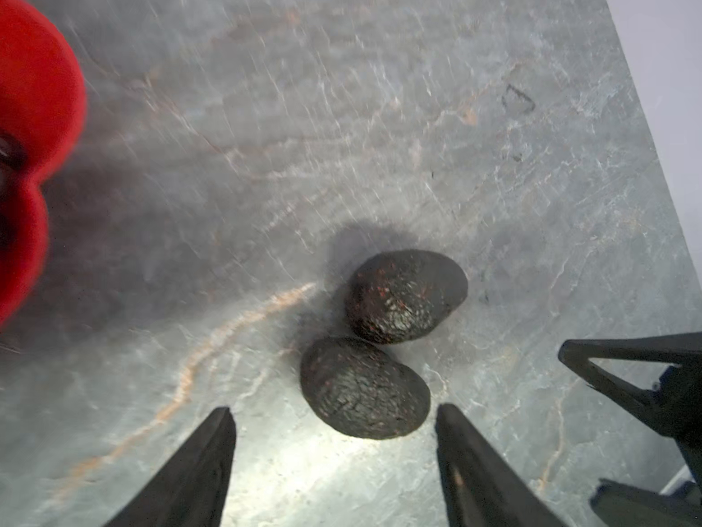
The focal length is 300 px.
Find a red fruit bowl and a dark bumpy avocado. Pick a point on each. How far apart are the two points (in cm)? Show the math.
Red fruit bowl: at (6, 72), depth ≈ 15.8 cm
Dark bumpy avocado: at (366, 394), depth ≈ 16.8 cm
Offset in the image plane ≈ 24.9 cm
Depth offset = 16.8 − 15.8 = 1.0 cm
Distance = √(offset in the image plane² + depth offset²) = √(24.9² + 1.0²) = 24.9 cm
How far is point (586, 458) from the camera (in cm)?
28.3
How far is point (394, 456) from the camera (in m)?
0.22
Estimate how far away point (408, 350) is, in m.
0.24
